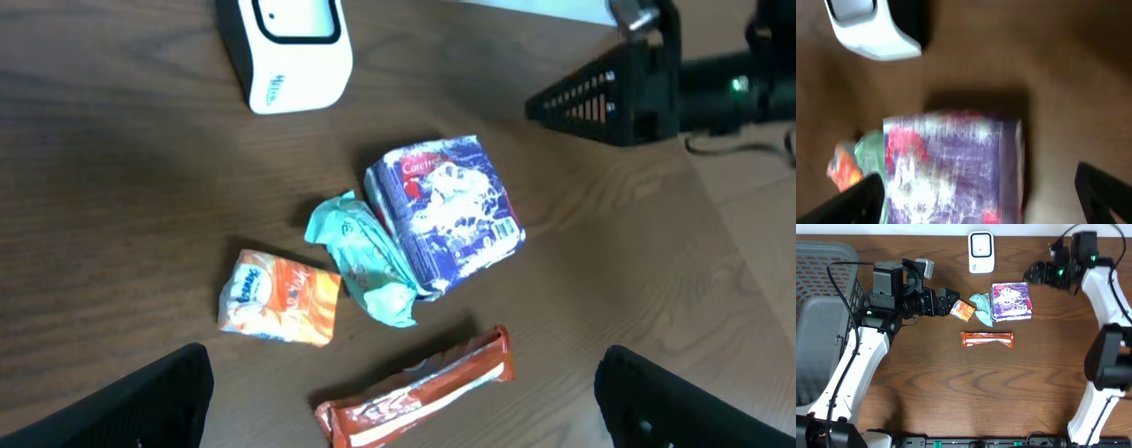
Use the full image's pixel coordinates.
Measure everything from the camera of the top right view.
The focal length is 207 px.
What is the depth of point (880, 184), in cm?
9.5
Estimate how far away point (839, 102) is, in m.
0.326
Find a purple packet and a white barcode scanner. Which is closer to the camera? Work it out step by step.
Purple packet: at (953, 167), depth ≈ 15.8 cm
White barcode scanner: at (873, 24), depth ≈ 19.2 cm
Comparison: 15.8 < 19.2
Answer: purple packet
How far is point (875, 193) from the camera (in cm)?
8.9
